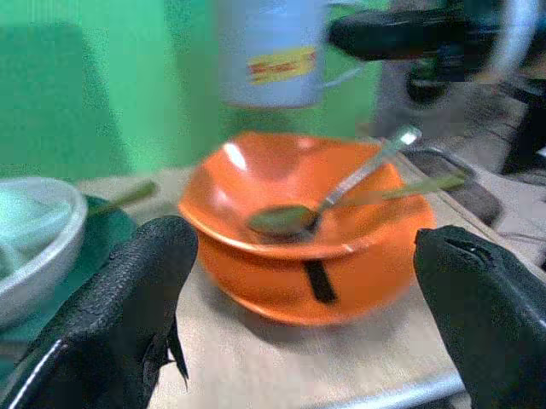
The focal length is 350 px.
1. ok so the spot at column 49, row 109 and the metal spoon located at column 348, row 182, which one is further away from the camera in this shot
the spot at column 49, row 109
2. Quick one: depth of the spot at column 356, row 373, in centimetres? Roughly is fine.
22 centimetres
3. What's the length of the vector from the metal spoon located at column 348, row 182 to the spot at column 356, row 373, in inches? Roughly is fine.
6 inches
